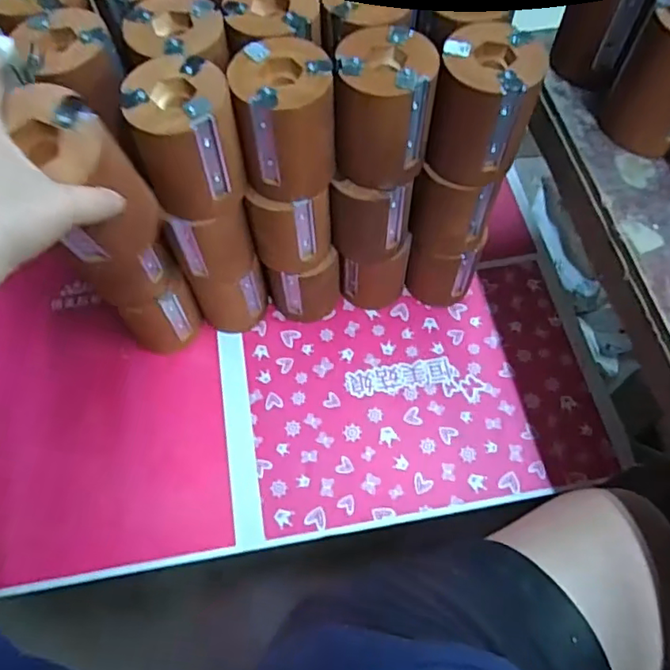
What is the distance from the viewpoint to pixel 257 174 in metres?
0.48

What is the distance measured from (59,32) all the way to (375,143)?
27.2cm

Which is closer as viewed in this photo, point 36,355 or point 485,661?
point 485,661

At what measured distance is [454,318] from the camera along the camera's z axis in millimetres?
667

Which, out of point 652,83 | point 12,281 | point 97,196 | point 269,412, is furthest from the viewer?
point 12,281

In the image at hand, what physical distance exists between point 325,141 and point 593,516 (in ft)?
1.23

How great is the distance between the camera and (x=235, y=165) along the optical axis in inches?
18.50

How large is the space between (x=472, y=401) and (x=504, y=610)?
25.5cm

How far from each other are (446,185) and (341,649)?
0.38 meters

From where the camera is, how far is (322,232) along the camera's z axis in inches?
21.98

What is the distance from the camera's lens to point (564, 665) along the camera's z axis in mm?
390

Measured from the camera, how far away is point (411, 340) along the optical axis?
25.87 inches

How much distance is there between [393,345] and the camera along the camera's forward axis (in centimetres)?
65.5

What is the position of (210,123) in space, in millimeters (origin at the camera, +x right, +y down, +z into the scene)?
(-90, -153, 413)

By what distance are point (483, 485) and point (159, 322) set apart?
0.38 metres

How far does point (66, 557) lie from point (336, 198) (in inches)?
16.58

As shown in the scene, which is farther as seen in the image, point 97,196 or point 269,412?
point 269,412

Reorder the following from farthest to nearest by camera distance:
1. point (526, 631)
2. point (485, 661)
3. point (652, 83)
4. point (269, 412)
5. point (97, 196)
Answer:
point (269, 412) > point (652, 83) > point (526, 631) > point (485, 661) > point (97, 196)

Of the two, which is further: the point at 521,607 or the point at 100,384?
the point at 100,384

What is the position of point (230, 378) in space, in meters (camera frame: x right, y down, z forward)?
(-0.116, 0.049, 0.638)

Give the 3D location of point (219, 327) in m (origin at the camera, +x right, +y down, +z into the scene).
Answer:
(-0.133, -0.009, 0.661)

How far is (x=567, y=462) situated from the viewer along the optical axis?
0.58m

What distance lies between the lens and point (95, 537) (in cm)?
55.9
